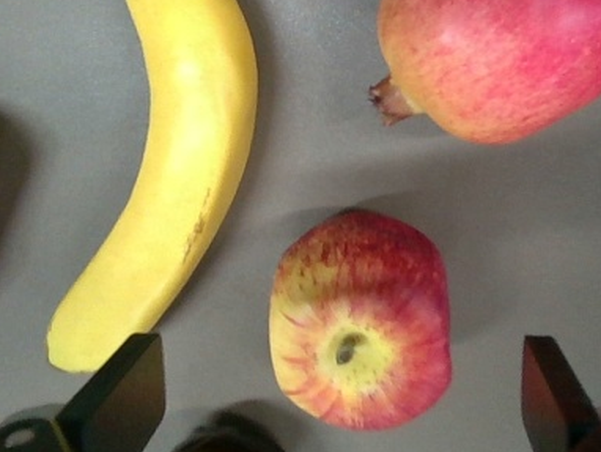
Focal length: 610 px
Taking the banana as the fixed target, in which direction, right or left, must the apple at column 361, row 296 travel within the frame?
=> Left
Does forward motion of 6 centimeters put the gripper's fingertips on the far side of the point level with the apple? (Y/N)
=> Y
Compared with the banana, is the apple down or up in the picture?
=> Down
